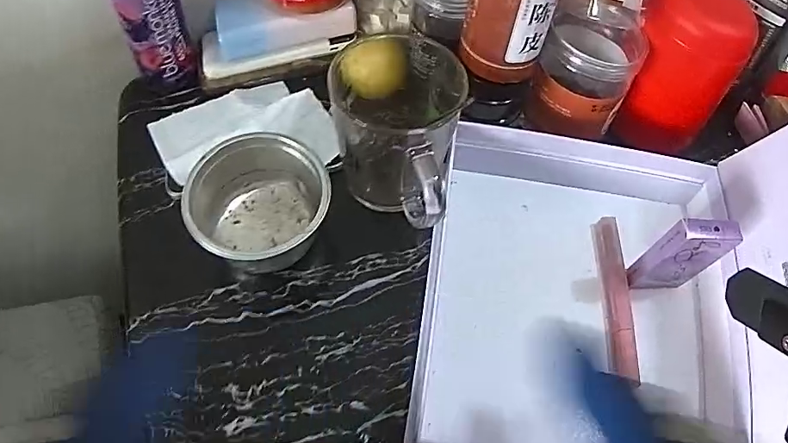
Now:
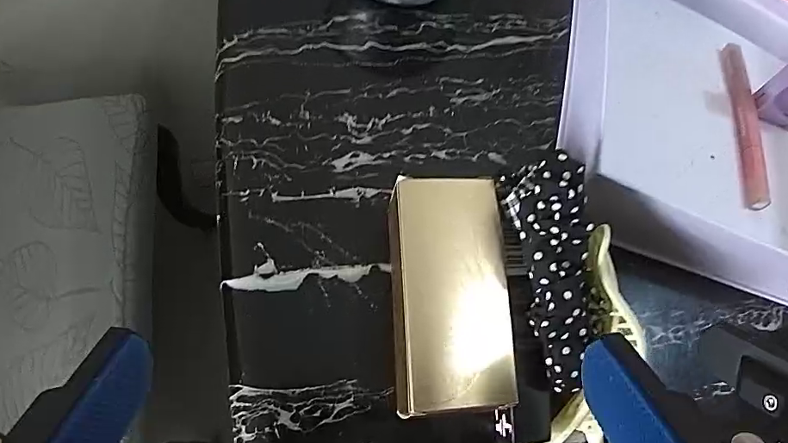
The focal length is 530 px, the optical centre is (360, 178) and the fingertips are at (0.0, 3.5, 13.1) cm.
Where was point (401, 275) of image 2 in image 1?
out of view
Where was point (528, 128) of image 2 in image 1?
[387, 372]
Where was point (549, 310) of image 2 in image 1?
out of view
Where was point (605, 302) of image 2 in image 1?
out of view
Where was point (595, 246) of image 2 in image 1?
out of view
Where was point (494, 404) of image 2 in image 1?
out of view
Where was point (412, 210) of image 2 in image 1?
out of view
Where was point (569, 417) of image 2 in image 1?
out of view
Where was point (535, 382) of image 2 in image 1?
out of view
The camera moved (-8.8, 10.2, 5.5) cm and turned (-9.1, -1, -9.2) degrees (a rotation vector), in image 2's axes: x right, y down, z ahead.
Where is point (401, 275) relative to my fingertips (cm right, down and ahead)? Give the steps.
Match in image 1: out of view, so can't triangulate
Depth: about 21.2 cm
Right of the camera = (x - centre x) * depth / focal length = (401 - 360) * 21.2 / 530 = 1.6 cm
Down from the camera = (y - centre y) * depth / focal length = (275 - 178) * 21.2 / 530 = 3.9 cm
From the fingertips = (right, down, depth) - fingertips = (1.6, 3.9, 21.2) - (0.0, 3.5, 13.1) = (1.6, 0.4, 8.1) cm
If I closed now, would that point be between the fingertips? no
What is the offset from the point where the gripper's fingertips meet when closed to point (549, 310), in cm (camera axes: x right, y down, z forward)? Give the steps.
Match in image 1: out of view, so can't triangulate
Depth: about 19.2 cm
Right of the camera: about 7.3 cm
Down from the camera: about 5.1 cm
From the fingertips = (right, down, depth) - fingertips = (7.3, 5.1, 19.2) - (0.0, 3.5, 13.1) = (7.3, 1.6, 6.1) cm
If I closed now, would that point be between the fingertips? no
